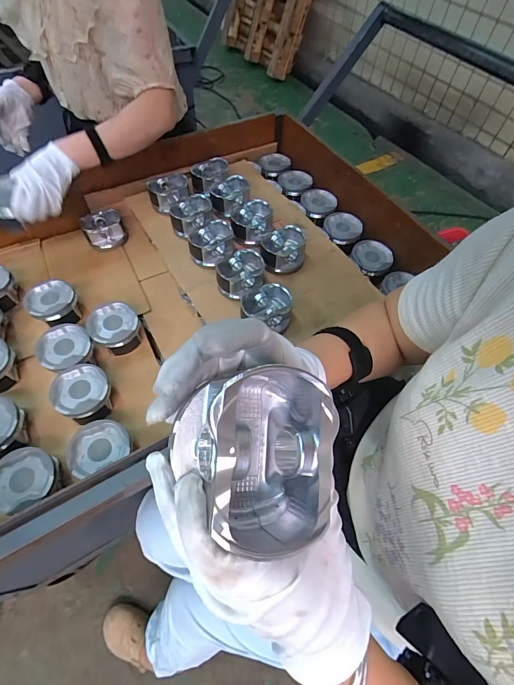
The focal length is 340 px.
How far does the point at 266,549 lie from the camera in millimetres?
166

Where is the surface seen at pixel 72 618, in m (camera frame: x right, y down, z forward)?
(-0.473, 0.709, 0.862)

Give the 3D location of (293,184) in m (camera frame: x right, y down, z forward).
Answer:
(0.099, -0.435, 0.921)

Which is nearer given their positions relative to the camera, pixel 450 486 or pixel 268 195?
pixel 450 486

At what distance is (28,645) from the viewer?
833 mm

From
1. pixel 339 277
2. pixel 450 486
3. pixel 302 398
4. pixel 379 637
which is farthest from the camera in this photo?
pixel 339 277

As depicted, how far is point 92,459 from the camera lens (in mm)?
515

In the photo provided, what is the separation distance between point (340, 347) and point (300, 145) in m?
0.775

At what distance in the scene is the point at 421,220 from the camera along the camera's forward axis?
1861 millimetres

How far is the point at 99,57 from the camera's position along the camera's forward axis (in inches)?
26.81

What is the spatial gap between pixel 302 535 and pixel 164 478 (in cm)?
7.9

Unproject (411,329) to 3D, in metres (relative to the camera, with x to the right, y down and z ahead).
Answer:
(0.154, -0.013, 0.334)

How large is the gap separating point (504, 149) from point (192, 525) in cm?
280.8

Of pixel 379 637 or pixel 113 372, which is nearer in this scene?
pixel 379 637

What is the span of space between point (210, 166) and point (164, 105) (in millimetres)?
166

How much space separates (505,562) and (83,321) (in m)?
0.732

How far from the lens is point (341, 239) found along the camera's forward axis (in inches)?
31.93

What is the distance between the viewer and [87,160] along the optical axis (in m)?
0.680

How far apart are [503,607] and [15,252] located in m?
0.996

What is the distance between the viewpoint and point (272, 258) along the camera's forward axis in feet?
2.252

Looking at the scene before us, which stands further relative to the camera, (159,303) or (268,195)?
(268,195)

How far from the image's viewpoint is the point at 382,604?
37.2 centimetres

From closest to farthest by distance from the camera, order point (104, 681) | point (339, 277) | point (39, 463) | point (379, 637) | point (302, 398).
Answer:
point (302, 398) < point (379, 637) < point (39, 463) < point (339, 277) < point (104, 681)
